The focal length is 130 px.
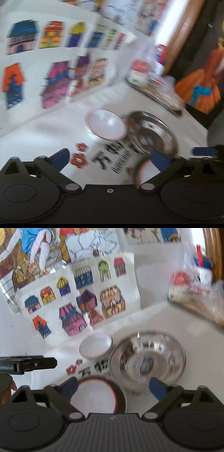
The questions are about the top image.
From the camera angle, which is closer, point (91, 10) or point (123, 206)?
point (123, 206)

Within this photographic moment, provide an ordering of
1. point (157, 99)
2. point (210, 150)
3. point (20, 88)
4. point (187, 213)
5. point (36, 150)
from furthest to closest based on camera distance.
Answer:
point (157, 99)
point (36, 150)
point (20, 88)
point (210, 150)
point (187, 213)

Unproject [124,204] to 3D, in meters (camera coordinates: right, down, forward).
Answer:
(0.006, 0.040, 0.046)

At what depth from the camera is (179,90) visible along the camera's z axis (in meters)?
0.971

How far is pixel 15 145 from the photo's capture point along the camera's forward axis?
0.186m

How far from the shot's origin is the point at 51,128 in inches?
10.03

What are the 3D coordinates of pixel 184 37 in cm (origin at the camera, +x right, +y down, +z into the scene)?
(39.5, -41.5, 53.5)

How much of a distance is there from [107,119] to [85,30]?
0.695 feet

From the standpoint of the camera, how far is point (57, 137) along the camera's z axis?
0.246 meters

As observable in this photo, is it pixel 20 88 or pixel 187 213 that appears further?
pixel 20 88

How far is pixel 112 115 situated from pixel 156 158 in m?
0.201

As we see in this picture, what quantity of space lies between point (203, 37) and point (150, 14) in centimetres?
62.4

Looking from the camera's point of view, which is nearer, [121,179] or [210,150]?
[210,150]

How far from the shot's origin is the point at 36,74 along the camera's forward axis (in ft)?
0.643

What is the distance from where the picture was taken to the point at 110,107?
39.5 cm

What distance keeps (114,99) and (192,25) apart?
62.1 cm

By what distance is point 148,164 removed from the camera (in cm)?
20.8

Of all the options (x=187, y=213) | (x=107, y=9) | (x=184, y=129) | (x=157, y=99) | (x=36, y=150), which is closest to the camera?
(x=187, y=213)

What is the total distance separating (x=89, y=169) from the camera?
0.730ft

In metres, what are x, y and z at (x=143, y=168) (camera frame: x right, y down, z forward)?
(0.056, 0.096, 0.201)

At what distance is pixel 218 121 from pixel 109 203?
1971mm

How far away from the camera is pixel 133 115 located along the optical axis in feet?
1.153

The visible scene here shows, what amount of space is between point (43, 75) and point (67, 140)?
13.9 centimetres
